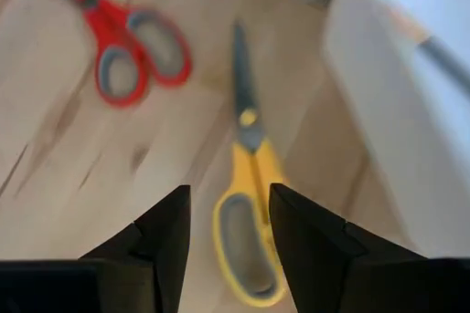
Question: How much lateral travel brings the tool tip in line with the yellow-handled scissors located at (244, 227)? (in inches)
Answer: right by 0.5

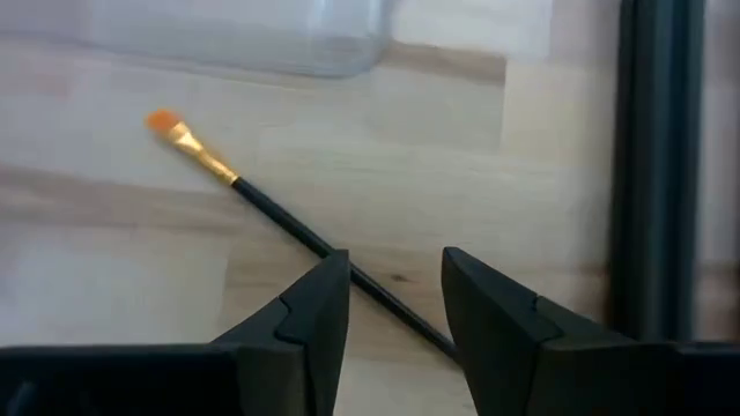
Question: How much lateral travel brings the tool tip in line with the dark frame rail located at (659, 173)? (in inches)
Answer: right by 4.0

